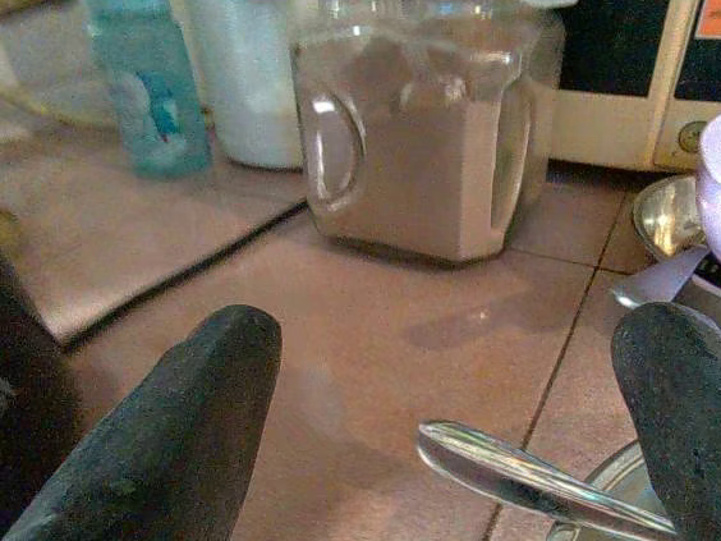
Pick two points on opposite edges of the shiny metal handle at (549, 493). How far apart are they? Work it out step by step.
Actual span ≈ 1.1 cm
Opposite edges: (541, 513), (560, 470)
Apparent span = √((560 − 541)² + (513 − 470)²) = 47 px
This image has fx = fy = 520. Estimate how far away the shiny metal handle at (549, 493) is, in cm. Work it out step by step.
Distance from the camera = focal length × actual span ÷ apparent span = 520 × 1.1 ÷ 47 = 12.2 cm
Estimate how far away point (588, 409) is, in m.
0.193
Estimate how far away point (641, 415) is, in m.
0.089
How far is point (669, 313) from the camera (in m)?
0.092
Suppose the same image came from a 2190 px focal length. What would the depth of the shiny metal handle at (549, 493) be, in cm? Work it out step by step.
Distance from the camera = focal length × actual span ÷ apparent span = 2190 × 1.1 ÷ 47 = 51.3 cm
